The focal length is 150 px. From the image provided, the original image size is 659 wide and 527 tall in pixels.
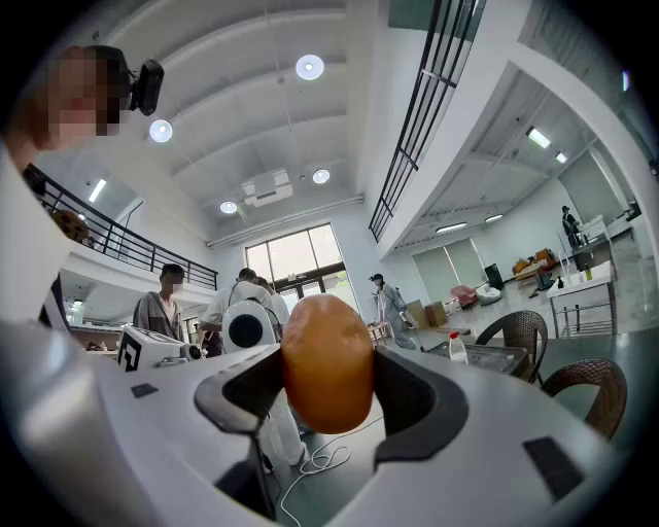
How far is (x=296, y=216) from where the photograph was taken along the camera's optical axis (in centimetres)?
485.6

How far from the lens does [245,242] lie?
16.753 ft

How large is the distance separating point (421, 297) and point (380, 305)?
289.8 cm

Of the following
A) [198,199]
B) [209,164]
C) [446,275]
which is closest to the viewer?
[209,164]

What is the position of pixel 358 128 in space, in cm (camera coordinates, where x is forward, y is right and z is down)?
(310.7, 74.3, -355.3)

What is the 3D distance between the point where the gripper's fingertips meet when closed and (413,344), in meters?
2.836

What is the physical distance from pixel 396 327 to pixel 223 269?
546.9cm

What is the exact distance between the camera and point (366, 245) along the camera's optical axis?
16.447 feet

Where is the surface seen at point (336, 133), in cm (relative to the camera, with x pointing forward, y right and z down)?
(335.7, 17.9, -359.1)

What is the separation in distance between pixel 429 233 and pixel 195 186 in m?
7.338

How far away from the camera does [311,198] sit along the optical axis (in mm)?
5084

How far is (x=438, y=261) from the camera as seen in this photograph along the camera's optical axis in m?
4.993

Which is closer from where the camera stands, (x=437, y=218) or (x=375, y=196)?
(x=437, y=218)

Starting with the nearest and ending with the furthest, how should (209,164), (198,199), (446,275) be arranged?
(209,164) < (198,199) < (446,275)

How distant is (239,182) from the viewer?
391.9 cm

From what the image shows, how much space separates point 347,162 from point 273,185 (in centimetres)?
246.3

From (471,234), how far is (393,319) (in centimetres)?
601.8

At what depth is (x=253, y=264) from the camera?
5.064 meters

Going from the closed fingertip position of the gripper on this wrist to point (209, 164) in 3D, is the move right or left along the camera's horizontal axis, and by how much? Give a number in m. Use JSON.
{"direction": "left", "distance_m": 3.145}

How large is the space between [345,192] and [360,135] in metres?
2.093

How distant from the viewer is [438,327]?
3656 millimetres

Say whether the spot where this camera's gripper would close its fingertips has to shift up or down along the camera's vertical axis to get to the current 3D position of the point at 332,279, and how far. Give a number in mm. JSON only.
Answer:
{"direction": "down", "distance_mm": 308}

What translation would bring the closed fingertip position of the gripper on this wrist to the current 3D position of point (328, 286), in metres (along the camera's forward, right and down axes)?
(4.818, -0.008, 0.536)

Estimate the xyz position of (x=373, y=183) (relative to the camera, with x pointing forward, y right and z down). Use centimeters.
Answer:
(409.9, 127.3, -246.3)

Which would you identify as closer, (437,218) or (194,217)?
(437,218)

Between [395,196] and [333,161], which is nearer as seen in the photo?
[395,196]

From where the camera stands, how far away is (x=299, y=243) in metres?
5.264
